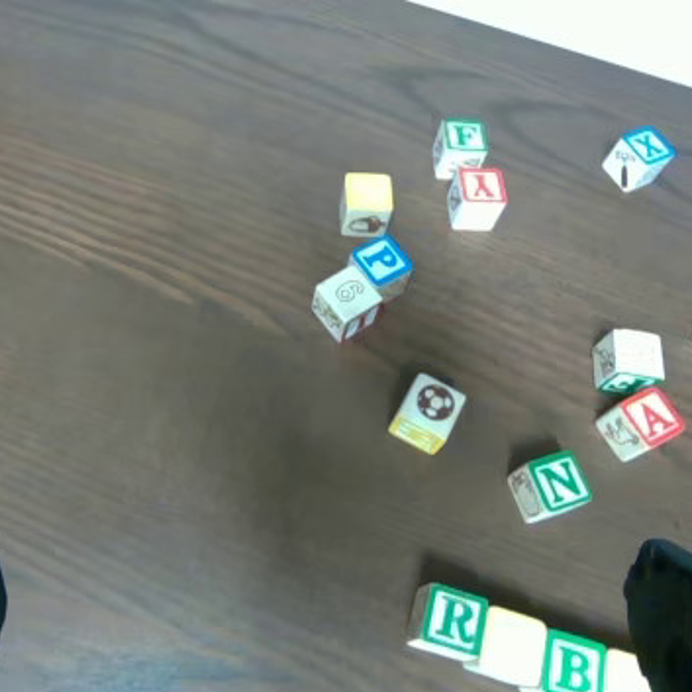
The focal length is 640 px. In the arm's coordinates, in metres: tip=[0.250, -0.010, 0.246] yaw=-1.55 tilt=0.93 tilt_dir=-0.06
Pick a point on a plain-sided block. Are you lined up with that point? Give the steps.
Plain-sided block: at (626, 351)
Where the gripper would land if it went straight down: (249, 645)
Gap right in the picture ≈ 0.215 m
Gap up in the picture ≈ 0.164 m
Picture right, in the arm's axes = (cos(yaw), sin(yaw)) = (cos(-1.55), sin(-1.55)) = (0.021, -1.000)
Picture up, in the arm's axes = (-sin(yaw), cos(yaw)) = (1.000, 0.021)
Move = gap right · picture right + gap up · picture up = 0.215 · (0.021, -1.000) + 0.164 · (1.000, 0.021) = (0.169, -0.212) m
New position = tip + move = (0.250, -0.010) + (0.169, -0.212) = (0.419, -0.222) m
Length of the move = √(0.169² + (-0.212)²) = 0.271 m
Lined up (within 0.02 m)? 0.271 ≥ 0.02, so no
